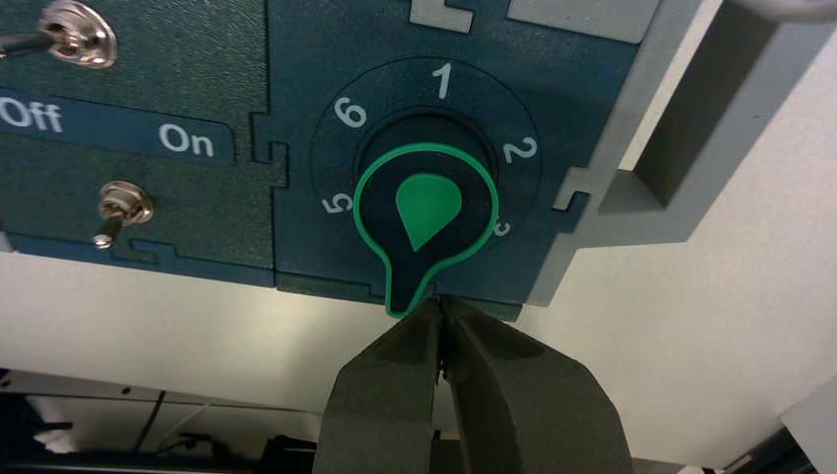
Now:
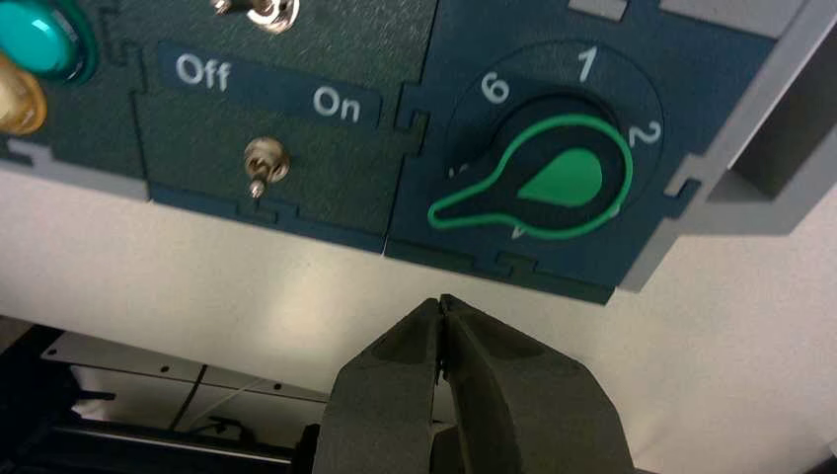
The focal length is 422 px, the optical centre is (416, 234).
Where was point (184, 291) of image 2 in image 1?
[116, 321]
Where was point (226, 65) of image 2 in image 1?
[53, 106]
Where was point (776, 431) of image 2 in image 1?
[729, 407]
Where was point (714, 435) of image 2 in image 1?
[672, 417]
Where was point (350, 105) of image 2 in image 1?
[201, 140]
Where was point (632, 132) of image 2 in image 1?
[506, 149]
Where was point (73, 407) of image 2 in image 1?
[35, 436]
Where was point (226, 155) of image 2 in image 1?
[82, 200]
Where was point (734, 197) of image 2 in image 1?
[627, 206]
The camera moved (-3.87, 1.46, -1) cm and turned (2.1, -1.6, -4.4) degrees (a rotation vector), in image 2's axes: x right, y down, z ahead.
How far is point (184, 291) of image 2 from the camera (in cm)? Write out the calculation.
Same point in image 1: (116, 321)
Lens distortion: small
Without the rotation = (116, 321) rotated by (-2.1, 1.6, 4.4) degrees = (125, 313)
Parallax in x = 125 − 184 = -59 px
Pixels from centre = 125 − 416 = -291 px
Depth = (focal length × move right − pixels from centre × move ahead) / parallax = (422 × (-3.87) − (-291) × (-1)) / (-59) = (-1633.14 − 291) / (-59) = -1924.14 / (-59) = 32.6 cm
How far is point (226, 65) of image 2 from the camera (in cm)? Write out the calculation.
Same point in image 1: (53, 106)
Lens distortion: small
Without the rotation = (53, 106) rotated by (-2.1, 1.6, 4.4) degrees = (87, 99)
Parallax in x = 87 − 226 = -139 px
Pixels from centre = 87 − 416 = -329 px
Depth = (focal length × move right − pixels from centre × move ahead) / parallax = (422 × (-3.87) − (-329) × (-1)) / (-139) = (-1633.14 − 329) / (-139) = -1962.14 / (-139) = 14.1 cm
